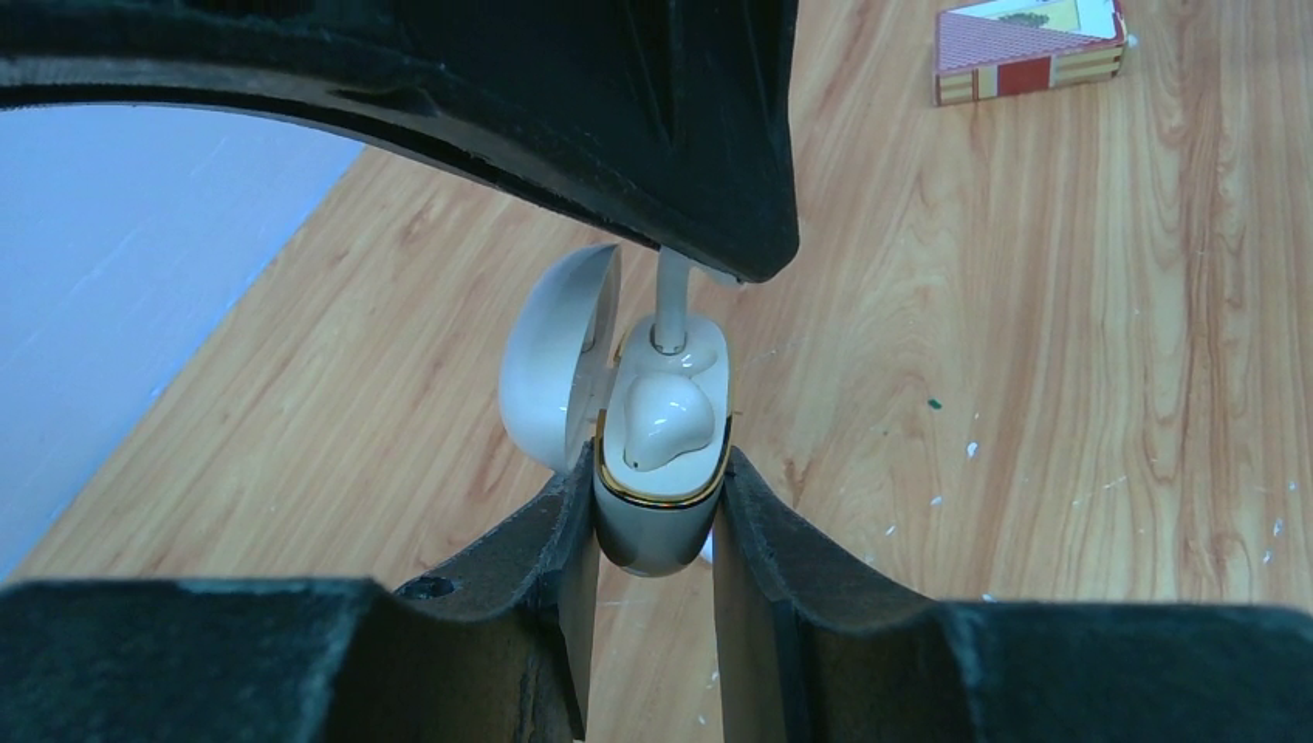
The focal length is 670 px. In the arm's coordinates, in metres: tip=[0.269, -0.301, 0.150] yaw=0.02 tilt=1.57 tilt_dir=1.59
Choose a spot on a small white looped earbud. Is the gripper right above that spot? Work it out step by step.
Small white looped earbud: pixel (668, 406)
Going straight down, the gripper lands at: (662, 456)
Error right in the image ≈ 0.017 m
Error up in the image ≈ -0.016 m (measured in the arm's xy plane; from this camera angle, the point appears above the landing spot)
Image right, in the arm's axes = (cos(yaw), sin(yaw)) = (cos(0.02), sin(0.02)) = (1.000, 0.020)
Image up, in the arm's axes = (-sin(yaw), cos(yaw)) = (-0.020, 1.000)
Move = error right × image right + error up × image up = 0.017 × (1.000, 0.020) + (-0.016) × (-0.020, 1.000) = (0.017, -0.016) m
New position = tip + move = (0.269, -0.301) + (0.017, -0.016) = (0.286, -0.317) m
Length of the move = √(0.017² + (-0.016)²) = 0.023 m
Lined up (within 0.02 m)? 0.023 ≥ 0.02, so no
